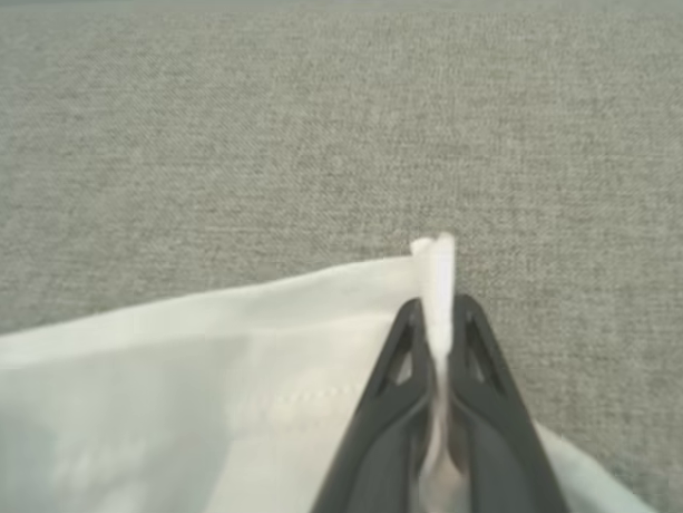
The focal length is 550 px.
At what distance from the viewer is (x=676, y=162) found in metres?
0.101

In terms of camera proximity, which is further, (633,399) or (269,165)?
(269,165)

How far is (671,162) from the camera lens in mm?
101

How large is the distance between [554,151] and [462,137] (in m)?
0.020

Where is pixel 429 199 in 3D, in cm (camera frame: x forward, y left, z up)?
(10.9, -1.8, 1.2)

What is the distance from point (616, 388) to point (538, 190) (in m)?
0.042

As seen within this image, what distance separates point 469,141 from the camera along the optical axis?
0.381 feet

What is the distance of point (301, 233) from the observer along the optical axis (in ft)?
0.365

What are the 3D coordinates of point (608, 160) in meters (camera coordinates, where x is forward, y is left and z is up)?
(0.105, -0.054, 0.020)

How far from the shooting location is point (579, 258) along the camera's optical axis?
94 mm

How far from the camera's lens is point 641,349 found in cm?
8.2

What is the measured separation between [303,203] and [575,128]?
0.196 ft

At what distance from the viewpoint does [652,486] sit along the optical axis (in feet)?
0.240

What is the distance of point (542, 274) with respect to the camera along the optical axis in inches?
3.69

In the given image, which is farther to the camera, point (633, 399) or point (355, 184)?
point (355, 184)

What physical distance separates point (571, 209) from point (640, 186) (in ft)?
0.048

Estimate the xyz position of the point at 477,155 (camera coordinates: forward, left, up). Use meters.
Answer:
(0.113, -0.029, 0.021)

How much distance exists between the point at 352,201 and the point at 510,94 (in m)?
0.046

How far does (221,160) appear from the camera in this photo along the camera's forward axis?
0.128m
